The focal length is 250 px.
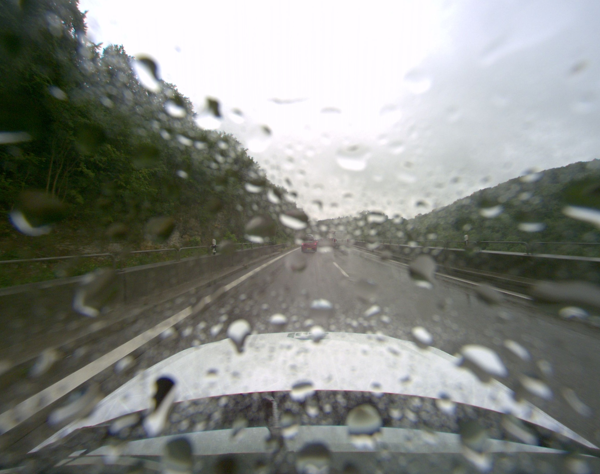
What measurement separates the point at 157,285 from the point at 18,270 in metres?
10.4

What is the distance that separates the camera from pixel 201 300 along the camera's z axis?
6341 mm

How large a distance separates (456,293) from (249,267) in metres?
9.79

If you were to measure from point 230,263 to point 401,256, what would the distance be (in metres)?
11.5

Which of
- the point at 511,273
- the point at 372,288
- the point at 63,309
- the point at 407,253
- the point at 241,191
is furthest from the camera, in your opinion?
the point at 241,191

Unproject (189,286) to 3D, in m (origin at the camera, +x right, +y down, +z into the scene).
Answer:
(-3.27, 1.44, 7.59)

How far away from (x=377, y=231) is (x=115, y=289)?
63.5 metres

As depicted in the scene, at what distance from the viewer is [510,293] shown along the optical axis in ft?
21.4

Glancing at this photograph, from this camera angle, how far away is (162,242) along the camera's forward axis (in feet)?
76.0

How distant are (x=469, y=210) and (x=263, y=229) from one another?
3256 centimetres

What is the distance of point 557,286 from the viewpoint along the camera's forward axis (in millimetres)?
6545

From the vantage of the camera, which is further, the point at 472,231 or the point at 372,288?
the point at 472,231

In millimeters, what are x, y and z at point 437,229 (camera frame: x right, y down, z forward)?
(13782, -710, 25149)

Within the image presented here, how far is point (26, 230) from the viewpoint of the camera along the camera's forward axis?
17107mm

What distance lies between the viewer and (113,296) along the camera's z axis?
5.16 metres

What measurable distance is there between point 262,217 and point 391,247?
86.4 feet

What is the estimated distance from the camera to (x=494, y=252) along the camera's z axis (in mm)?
9297

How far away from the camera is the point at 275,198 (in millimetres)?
60523

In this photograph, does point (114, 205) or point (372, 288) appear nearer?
point (372, 288)

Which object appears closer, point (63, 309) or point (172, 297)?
point (63, 309)

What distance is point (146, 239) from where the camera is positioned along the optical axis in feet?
72.8

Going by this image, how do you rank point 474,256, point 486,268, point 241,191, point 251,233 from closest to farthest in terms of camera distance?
1. point 486,268
2. point 474,256
3. point 251,233
4. point 241,191

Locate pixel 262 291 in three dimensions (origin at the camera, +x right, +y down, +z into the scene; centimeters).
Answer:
(-106, 153, 719)
